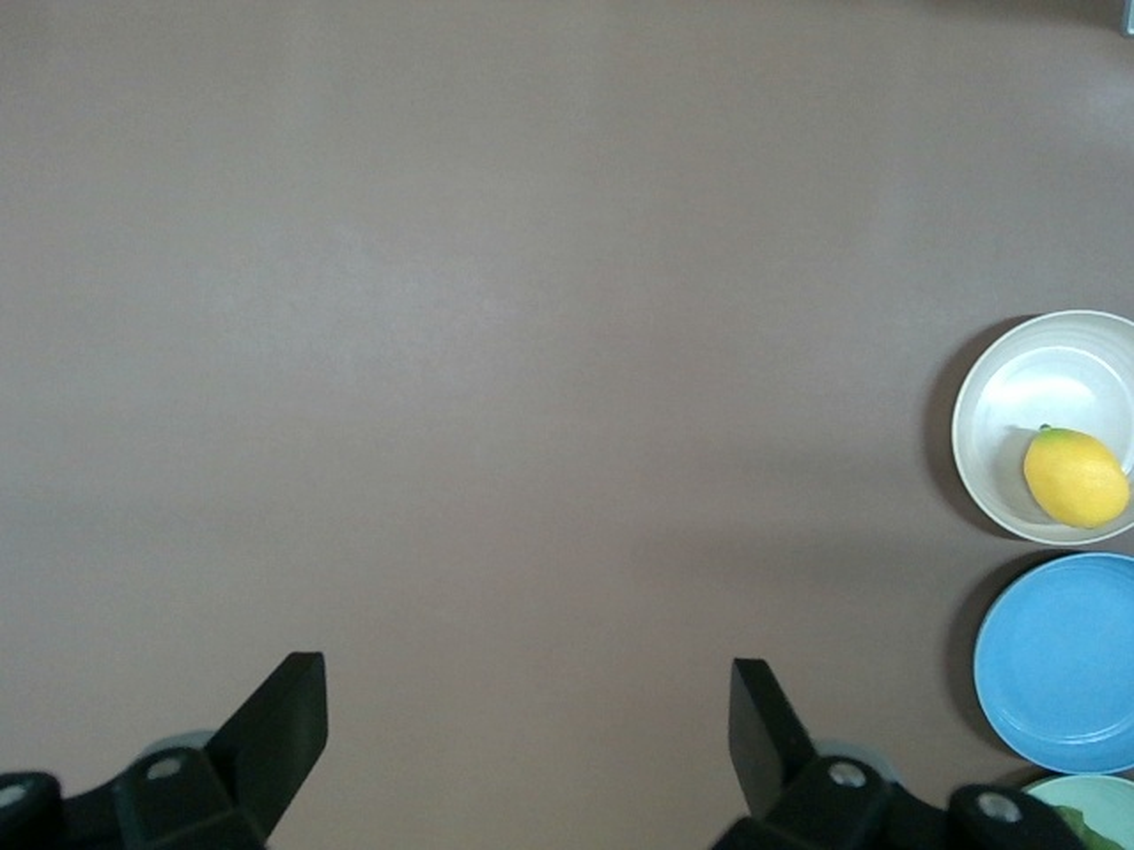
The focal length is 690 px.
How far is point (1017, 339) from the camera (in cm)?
57.6
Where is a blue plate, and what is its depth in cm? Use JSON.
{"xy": [1053, 664], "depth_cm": 60.6}
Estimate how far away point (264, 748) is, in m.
0.12
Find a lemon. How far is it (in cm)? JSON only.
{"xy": [1076, 479], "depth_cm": 54.0}
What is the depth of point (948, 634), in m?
0.61
